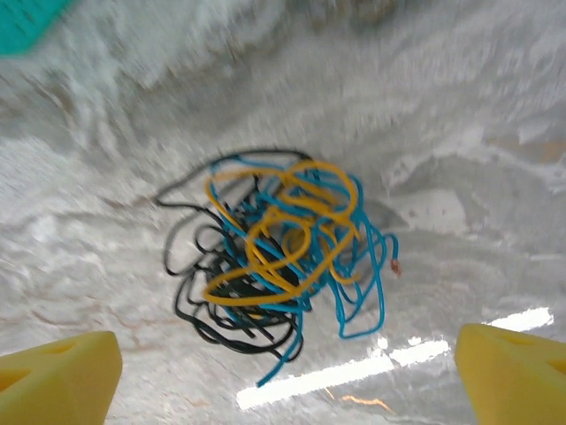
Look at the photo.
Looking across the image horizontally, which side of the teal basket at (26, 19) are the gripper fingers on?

right

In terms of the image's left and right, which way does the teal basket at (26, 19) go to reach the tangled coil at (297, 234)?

right

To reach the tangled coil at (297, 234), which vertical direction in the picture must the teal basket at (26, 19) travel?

down

